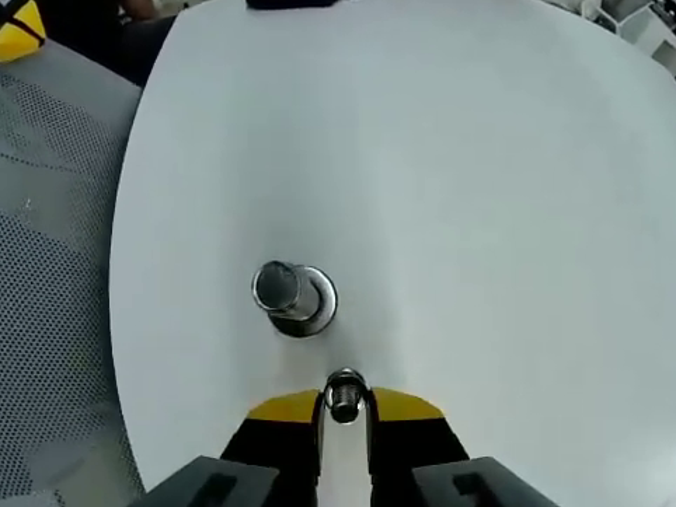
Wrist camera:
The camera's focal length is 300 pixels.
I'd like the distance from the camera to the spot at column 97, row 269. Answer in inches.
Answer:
Approx. 7.2 inches.
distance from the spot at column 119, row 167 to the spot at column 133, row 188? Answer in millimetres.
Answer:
Approx. 55 millimetres.
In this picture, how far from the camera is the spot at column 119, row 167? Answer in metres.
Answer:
Approx. 0.211 metres.
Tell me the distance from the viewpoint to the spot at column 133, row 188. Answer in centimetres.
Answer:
Approx. 18.9 centimetres.
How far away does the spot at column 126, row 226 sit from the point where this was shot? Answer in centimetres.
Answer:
Approx. 18.1 centimetres.
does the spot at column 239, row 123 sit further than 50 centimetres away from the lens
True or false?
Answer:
False.
